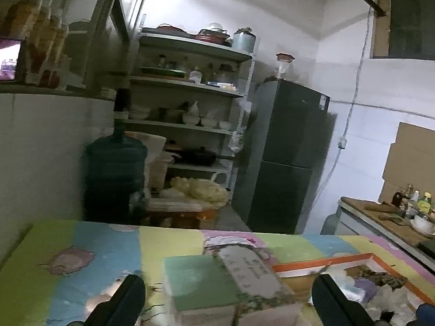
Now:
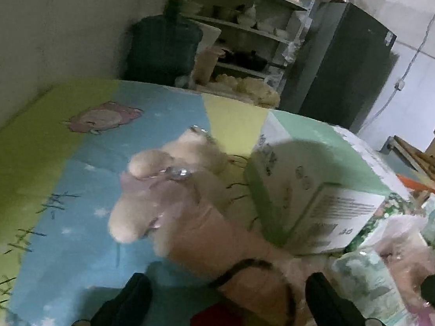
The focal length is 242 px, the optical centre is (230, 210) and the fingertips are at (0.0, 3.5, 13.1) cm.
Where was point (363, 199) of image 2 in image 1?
[214, 311]
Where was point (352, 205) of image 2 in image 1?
[208, 316]
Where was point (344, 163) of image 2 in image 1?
[200, 290]
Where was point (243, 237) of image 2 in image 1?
out of view
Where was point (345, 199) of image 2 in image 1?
[199, 314]
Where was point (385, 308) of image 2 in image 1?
out of view
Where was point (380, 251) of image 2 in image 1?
out of view
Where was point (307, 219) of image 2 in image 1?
out of view
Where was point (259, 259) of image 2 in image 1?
out of view
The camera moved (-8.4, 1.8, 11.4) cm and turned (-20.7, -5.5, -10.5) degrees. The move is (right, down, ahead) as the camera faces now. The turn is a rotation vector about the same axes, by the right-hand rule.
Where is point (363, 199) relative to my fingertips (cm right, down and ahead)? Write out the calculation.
In image 1: (214, 311)
Lens distortion: too large to triangulate
Depth: about 13.0 cm
Right of the camera: about 8.0 cm
Down from the camera: about -0.7 cm
Offset = (right, down, depth) - fingertips = (8.0, -0.7, 13.0) - (0.0, 3.5, 13.1) = (8.0, -4.2, -0.1) cm
Would closing now pinch that exact spot? no
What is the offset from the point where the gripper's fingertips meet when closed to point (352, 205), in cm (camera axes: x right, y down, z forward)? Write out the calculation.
In image 1: (208, 316)
Lens distortion: too large to triangulate
Depth: about 13.2 cm
Right of the camera: about 7.4 cm
Down from the camera: about -0.3 cm
Offset = (right, down, depth) - fingertips = (7.4, -0.3, 13.2) - (0.0, 3.5, 13.1) = (7.4, -3.8, 0.1) cm
Would closing now pinch that exact spot? no
